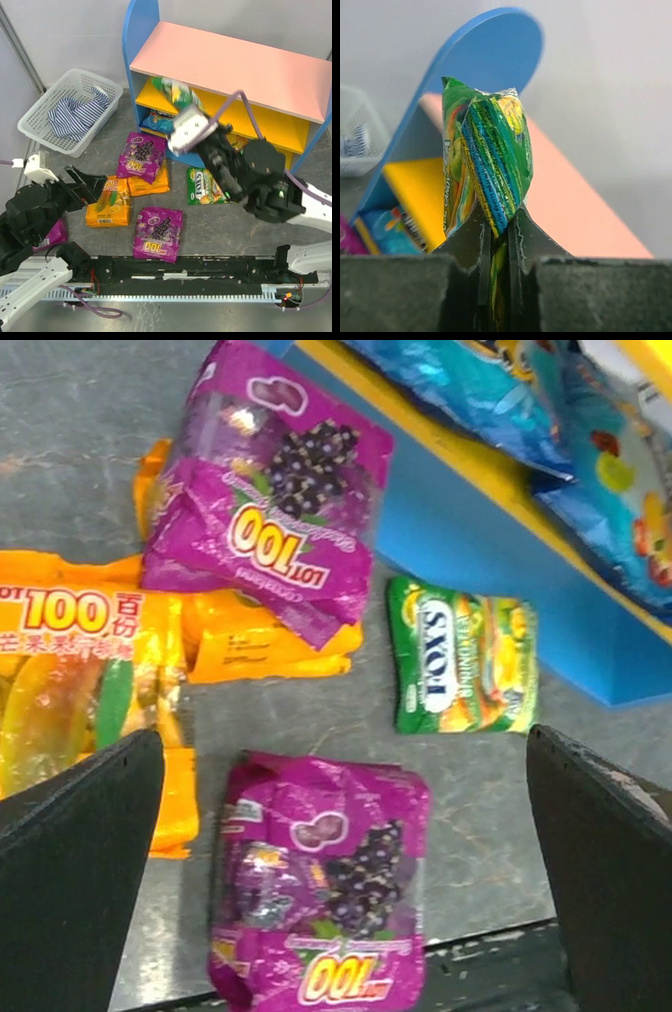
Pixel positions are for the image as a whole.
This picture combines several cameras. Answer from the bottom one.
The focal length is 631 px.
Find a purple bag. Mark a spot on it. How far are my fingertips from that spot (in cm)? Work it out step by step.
Where the fingertips would meet: pixel (341, 743), depth: about 14.9 cm
Purple bag: pixel (320, 883), depth: about 38.6 cm
Forward = object depth - fingertip depth = 38.6 - 14.9 = 23.7 cm
Right of the fingertips: about -1.6 cm
Down from the fingertips: about 11.6 cm
Straight-line distance = sqrt(forward^2 + right^2 + down^2) = sqrt(23.7^2 + (-1.6)^2 + 11.6^2) = 26.4 cm
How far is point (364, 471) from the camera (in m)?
0.401
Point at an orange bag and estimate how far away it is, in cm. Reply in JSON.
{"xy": [43, 693], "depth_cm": 31.1}
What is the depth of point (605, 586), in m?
0.502
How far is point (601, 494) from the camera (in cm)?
44.7
